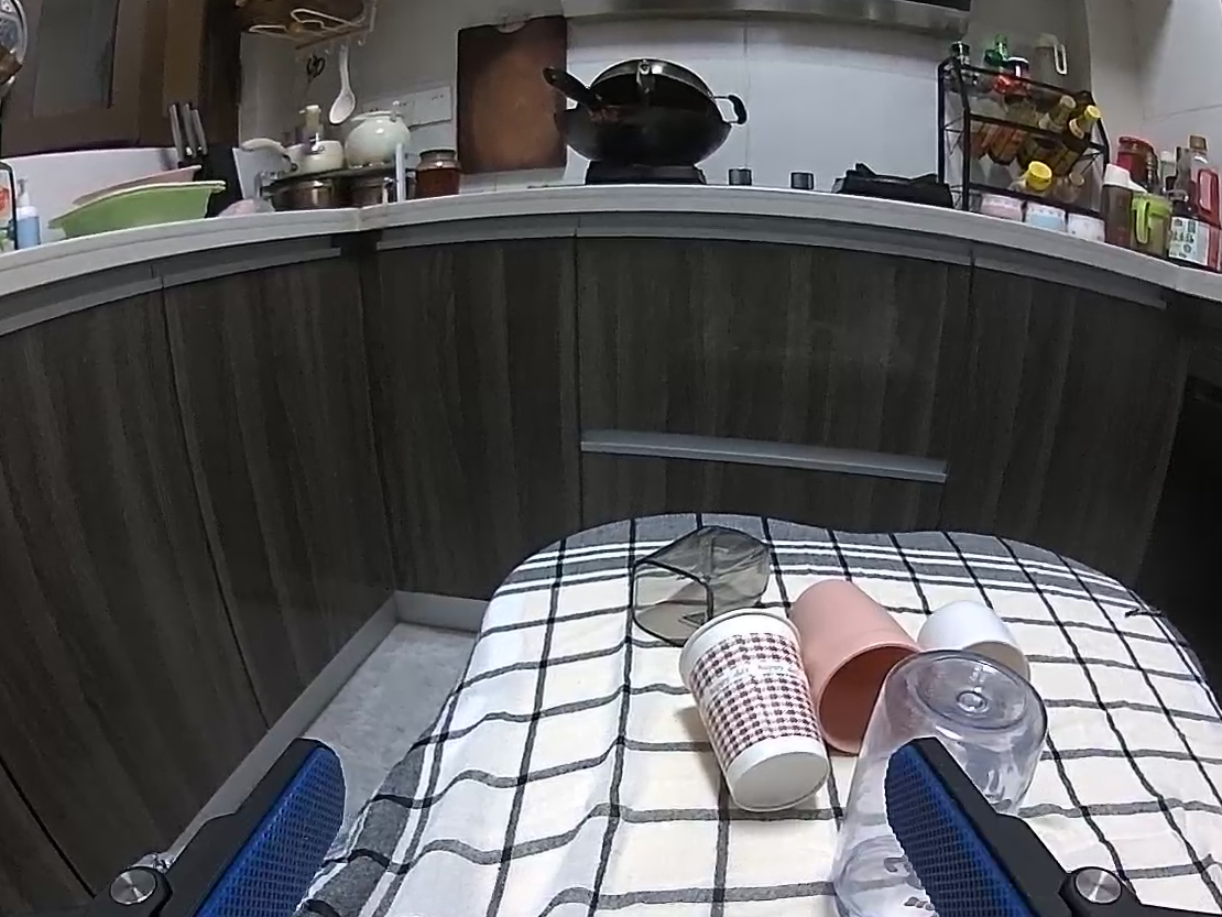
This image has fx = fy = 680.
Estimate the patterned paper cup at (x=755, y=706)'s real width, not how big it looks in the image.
0.058 metres
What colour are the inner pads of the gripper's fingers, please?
Blue
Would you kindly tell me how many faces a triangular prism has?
Five faces
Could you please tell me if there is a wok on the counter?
Yes, there is.
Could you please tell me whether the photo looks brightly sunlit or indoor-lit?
Indoor-lit
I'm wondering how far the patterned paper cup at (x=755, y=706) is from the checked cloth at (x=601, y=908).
0.124 metres
